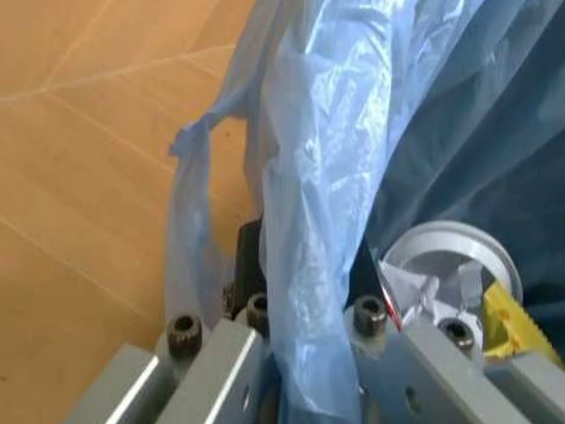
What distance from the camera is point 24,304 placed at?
0.415 m

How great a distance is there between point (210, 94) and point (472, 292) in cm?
43.1

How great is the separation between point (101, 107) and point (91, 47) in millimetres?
88

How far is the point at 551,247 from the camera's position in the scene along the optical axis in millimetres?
227

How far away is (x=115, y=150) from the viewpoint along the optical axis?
0.502m

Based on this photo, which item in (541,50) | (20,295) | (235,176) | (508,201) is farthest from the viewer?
(235,176)

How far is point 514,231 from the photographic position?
23.6 centimetres

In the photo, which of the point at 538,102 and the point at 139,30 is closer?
the point at 538,102

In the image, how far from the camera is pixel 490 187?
22.9 cm

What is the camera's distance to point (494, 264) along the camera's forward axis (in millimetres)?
234

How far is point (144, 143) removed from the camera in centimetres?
51.4

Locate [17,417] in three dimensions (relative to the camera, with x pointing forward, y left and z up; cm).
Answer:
(37.7, 26.9, -15.6)

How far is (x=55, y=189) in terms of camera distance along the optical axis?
468 millimetres

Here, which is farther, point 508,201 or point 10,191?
point 10,191

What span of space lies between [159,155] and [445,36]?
436 millimetres

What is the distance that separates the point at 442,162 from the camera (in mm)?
226

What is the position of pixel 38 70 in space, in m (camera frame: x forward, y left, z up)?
(0.529, 0.345, 0.151)

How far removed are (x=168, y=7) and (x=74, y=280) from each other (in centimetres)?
35.9

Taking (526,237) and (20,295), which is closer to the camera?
(526,237)

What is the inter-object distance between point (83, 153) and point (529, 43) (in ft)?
1.592

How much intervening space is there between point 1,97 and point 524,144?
0.593 metres

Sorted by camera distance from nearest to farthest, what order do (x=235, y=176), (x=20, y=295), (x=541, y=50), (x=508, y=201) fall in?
(x=541, y=50)
(x=508, y=201)
(x=20, y=295)
(x=235, y=176)

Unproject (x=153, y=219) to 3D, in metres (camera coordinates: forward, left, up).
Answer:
(0.478, 0.161, -0.007)
